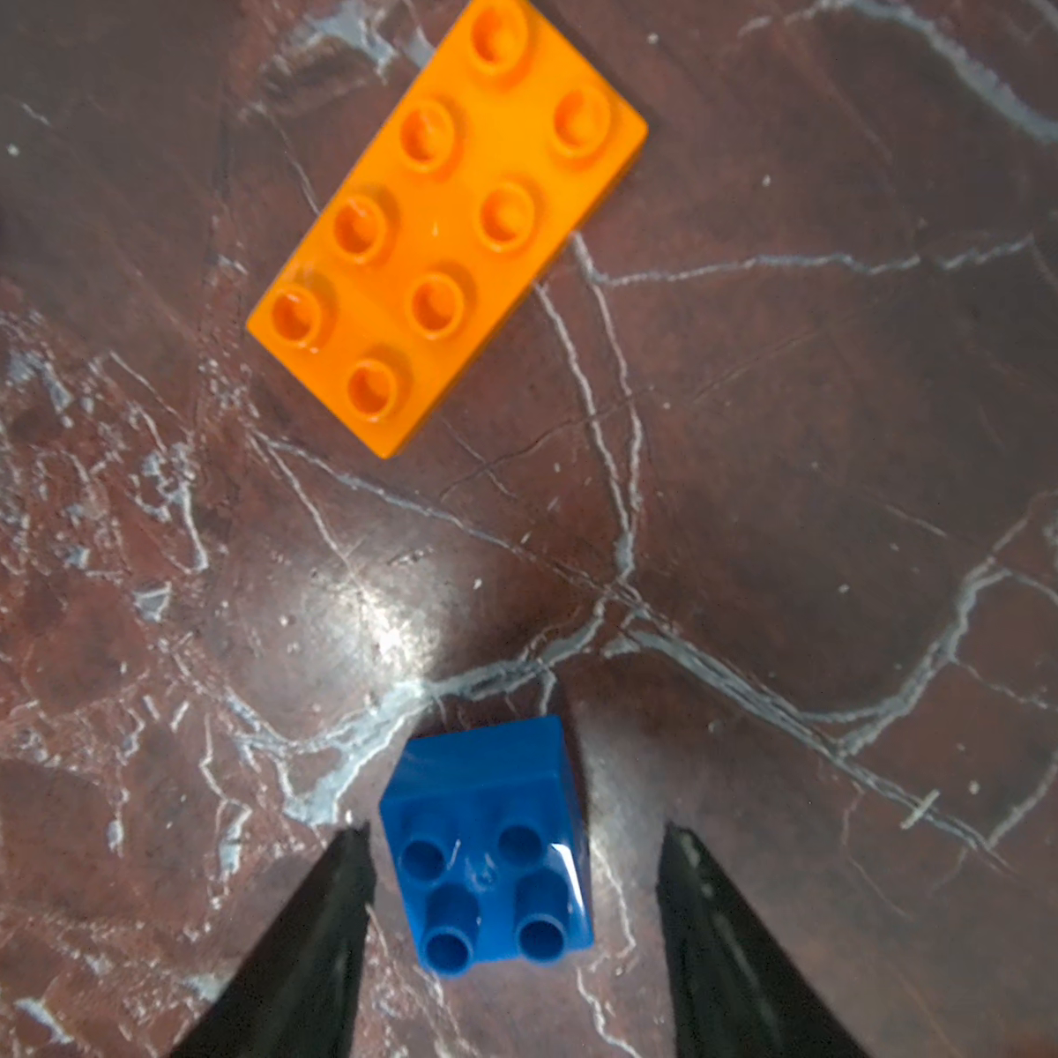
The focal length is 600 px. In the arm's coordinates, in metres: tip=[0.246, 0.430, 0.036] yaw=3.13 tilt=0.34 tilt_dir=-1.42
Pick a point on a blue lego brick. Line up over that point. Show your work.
Blue lego brick: pixel (481, 817)
Where the gripper would land: (515, 851)
Offset right in the image ~ -0.005 m
Offset up in the image ~ 0.004 m
Image right, in the arm's axes = (cos(yaw), sin(yaw)) = (cos(3.13), sin(3.13)) = (-1.000, 0.012)
Image up, in the arm's axes = (-sin(yaw), cos(yaw)) = (-0.012, -1.000)
Move = offset right * image right + offset up * image up = -0.005 * (-1.000, 0.012) + 0.004 * (-0.012, -1.000) = (0.005, -0.004) m
New position = tip + move = (0.246, 0.430) + (0.005, -0.004) = (0.251, 0.426) m
Distance to move = sqrt(0.005**2 + (-0.004)**2) = 0.006 m
Lined up before moving (within 0.02 m)? 0.006 < 0.02, so yes
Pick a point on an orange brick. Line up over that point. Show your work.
Orange brick: pixel (510, 137)
Where the gripper would land: (515, 851)
Offset right in the image ~ -0.002 m
Offset up in the image ~ 0.104 m
Image right, in the arm's axes = (cos(yaw), sin(yaw)) = (cos(3.13), sin(3.13)) = (-1.000, 0.012)
Image up, in the arm's axes = (-sin(yaw), cos(yaw)) = (-0.012, -1.000)
Move = offset right * image right + offset up * image up = -0.002 * (-1.000, 0.012) + 0.104 * (-0.012, -1.000) = (0.001, -0.104) m
New position = tip + move = (0.246, 0.430) + (0.001, -0.104) = (0.247, 0.326) m
Distance to move = sqrt(0.001**2 + (-0.104)**2) = 0.104 m
Lined up before moving (within 0.02 m)? 0.104 >= 0.02, so no
